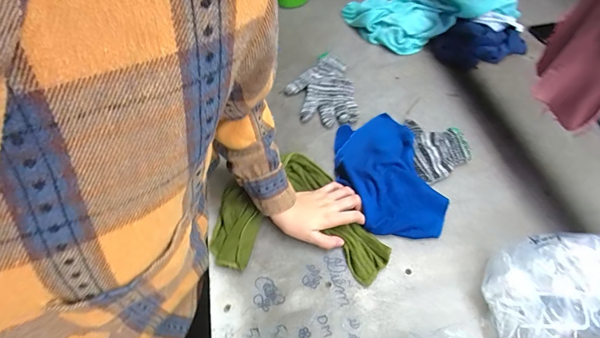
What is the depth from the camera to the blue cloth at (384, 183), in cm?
62.2
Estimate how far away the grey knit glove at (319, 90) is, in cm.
73.9
